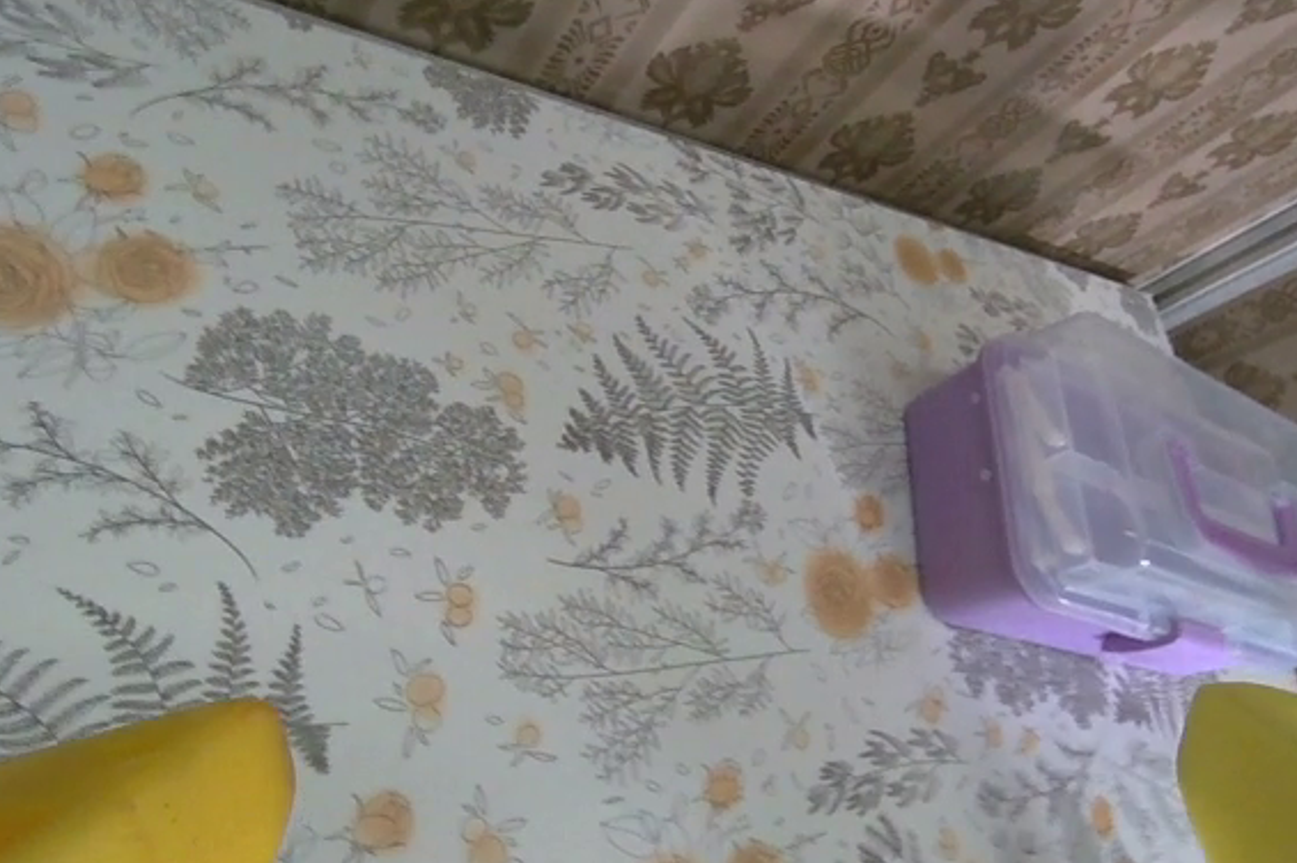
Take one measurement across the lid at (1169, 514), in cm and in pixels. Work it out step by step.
Physical size ≈ 17.3 cm
Edge pixels: (1103, 320), (1207, 624)
Size in the image = √((1207 - 1103)² + (624 - 320)²) = 321 px
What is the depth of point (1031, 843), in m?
0.46
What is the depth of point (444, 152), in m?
0.42
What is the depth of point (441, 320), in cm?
38.5
